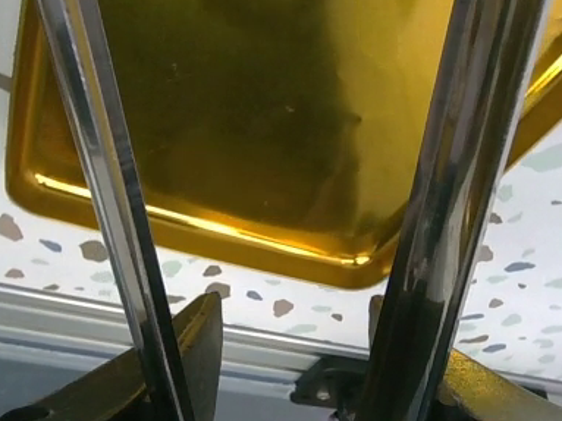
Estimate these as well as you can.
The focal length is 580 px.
Camera-to-point [487, 187] range? No need to be exact. Answer in a sentence.
Point [487, 187] is at a depth of 6 cm.
Taking 26 cm as the threshold, is point [200, 24] beyond it from the camera? Yes or no?
No
Which is closer to where the photo was taken from, point [206, 355] or point [57, 90]? Answer in a sentence.
Of point [206, 355] and point [57, 90], the camera is closer to point [206, 355].
